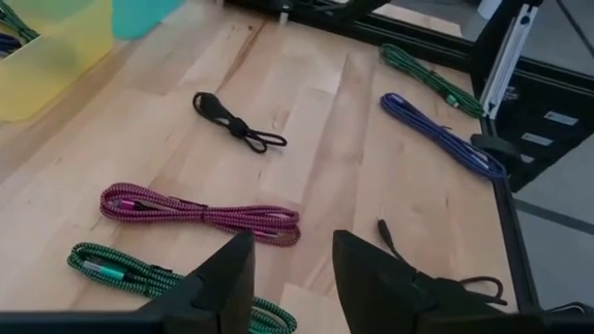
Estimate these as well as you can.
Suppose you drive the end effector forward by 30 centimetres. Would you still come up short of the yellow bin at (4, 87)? no
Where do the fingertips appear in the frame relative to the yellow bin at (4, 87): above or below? below
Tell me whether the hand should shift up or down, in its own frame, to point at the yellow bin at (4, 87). up
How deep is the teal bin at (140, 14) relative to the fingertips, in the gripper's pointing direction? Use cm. 38.1 centimetres
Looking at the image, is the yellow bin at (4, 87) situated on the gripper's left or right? left
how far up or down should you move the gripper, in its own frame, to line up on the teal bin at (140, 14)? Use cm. up by 12.1 centimetres
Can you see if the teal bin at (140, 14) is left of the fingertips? yes
